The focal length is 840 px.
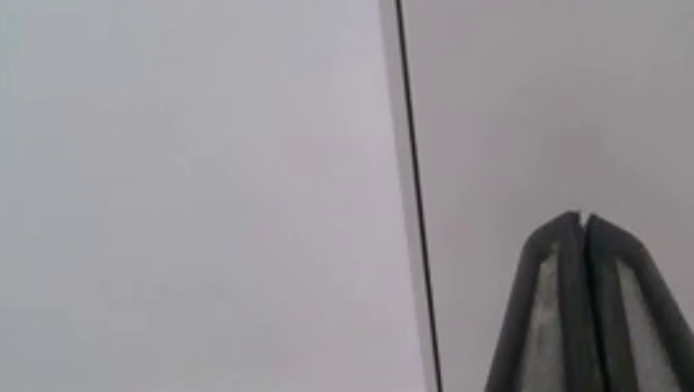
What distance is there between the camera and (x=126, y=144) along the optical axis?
0.729 metres

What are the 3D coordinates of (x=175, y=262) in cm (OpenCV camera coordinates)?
(-14.9, 6.1, 80.1)

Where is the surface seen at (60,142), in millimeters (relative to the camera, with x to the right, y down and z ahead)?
(-220, -40, 731)

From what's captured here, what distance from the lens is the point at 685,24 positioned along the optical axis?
0.383m

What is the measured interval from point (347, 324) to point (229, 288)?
0.116 metres

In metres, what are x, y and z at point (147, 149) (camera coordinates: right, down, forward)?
(-0.155, -0.035, 0.731)

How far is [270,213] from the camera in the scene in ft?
2.494

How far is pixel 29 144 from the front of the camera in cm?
73.5

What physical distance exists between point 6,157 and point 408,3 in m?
0.467

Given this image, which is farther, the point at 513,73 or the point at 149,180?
the point at 149,180

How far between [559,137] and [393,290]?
40.6cm

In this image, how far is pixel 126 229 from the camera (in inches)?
30.76

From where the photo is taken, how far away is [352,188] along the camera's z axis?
2.428ft

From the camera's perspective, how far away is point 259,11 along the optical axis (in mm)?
654

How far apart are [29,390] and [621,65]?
2.382 feet

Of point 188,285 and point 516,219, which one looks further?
point 188,285

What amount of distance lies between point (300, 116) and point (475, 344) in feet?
0.897

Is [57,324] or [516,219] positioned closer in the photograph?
[516,219]

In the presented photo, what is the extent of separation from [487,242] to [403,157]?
7.5cm

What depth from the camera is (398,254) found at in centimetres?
77.7

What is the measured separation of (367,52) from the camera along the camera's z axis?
0.660 m
